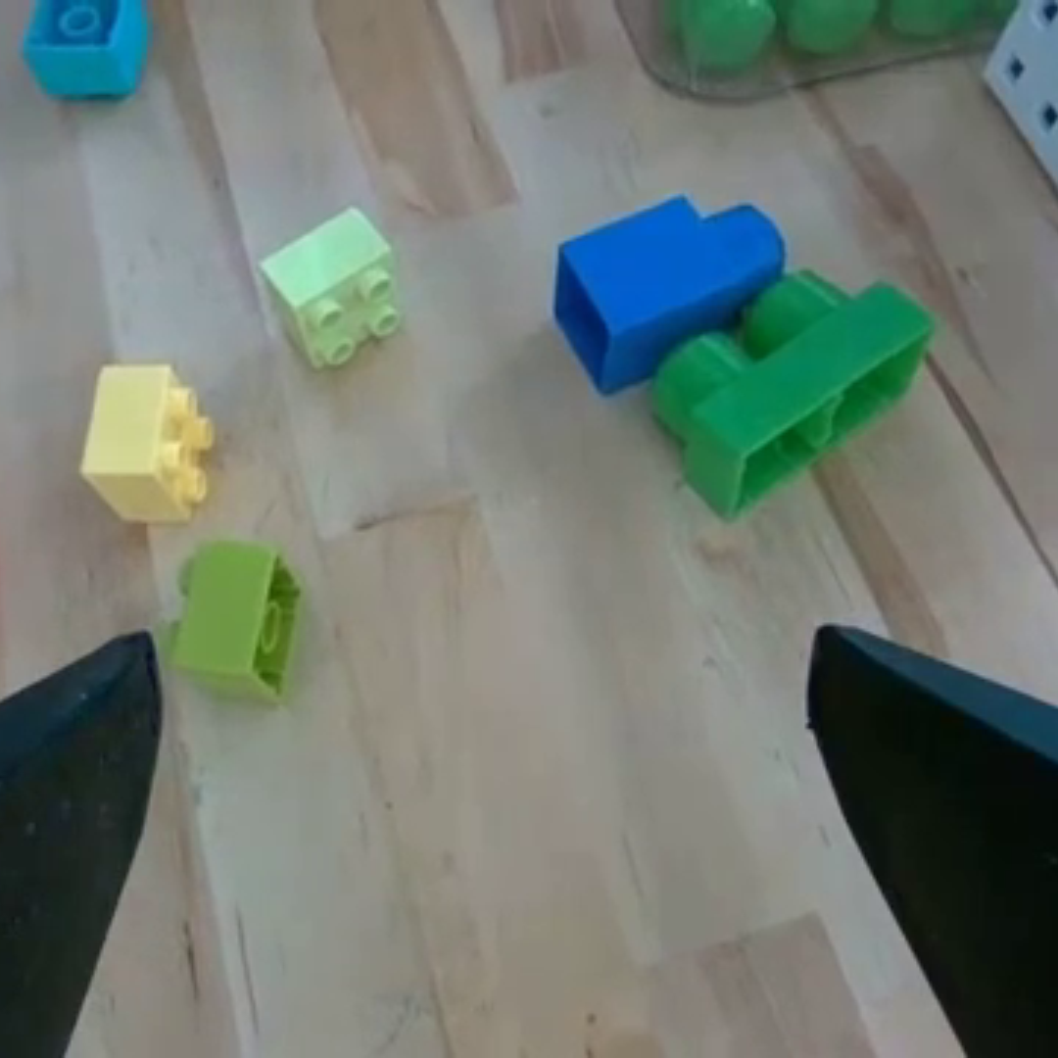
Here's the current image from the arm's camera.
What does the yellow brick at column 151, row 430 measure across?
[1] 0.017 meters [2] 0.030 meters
2
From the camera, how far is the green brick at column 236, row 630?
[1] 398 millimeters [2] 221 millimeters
2
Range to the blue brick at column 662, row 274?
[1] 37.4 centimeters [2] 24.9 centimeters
2
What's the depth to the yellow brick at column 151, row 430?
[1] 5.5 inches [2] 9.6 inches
2
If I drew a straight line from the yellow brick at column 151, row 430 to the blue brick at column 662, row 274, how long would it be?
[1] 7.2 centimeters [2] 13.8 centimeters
2
